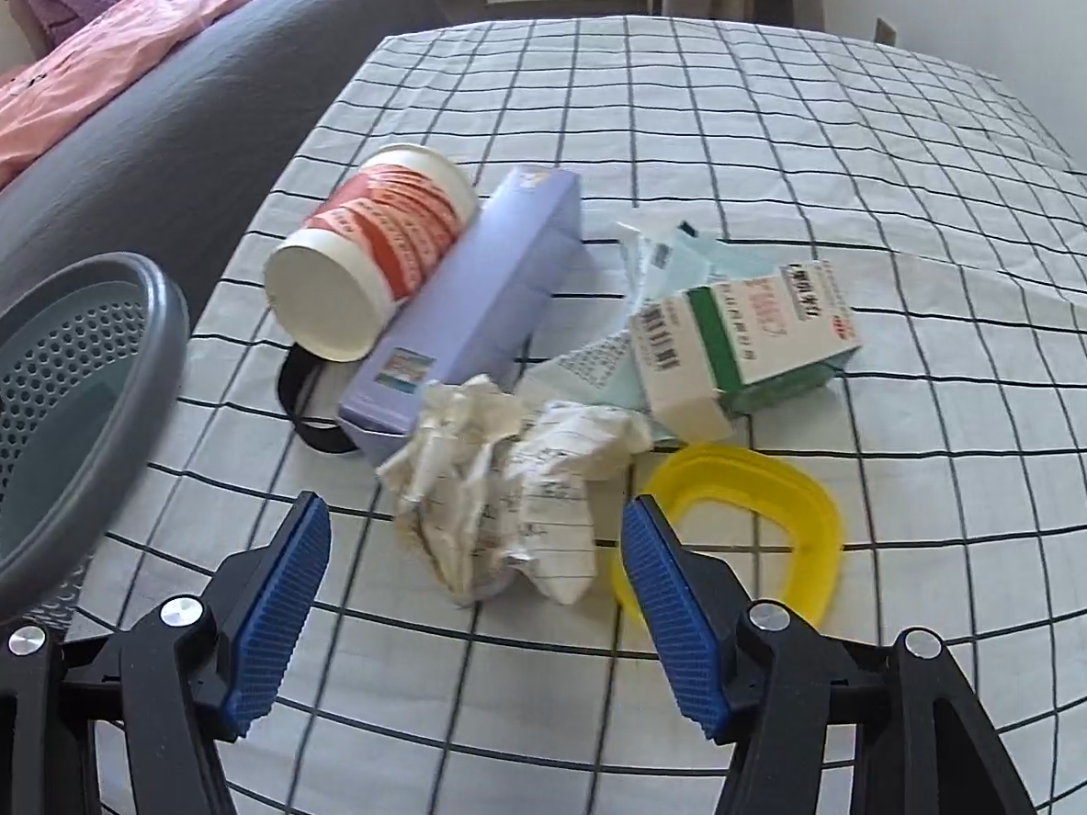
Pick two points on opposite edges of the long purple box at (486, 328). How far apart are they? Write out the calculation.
Real span: about 4.7 cm
Edge pixels: (428, 282), (518, 353)
Span in the image = sqrt((518 - 428)^2 + (353 - 282)^2) = 115 px
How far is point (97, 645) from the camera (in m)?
0.068
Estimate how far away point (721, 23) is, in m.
0.459
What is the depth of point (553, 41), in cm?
46.1
